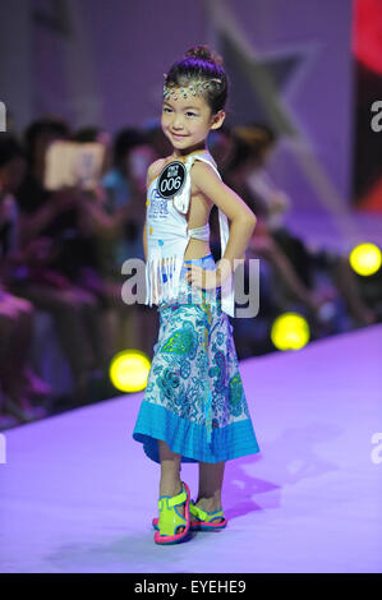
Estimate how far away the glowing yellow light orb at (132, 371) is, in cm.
917.2
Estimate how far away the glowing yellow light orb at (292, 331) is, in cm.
1168.7
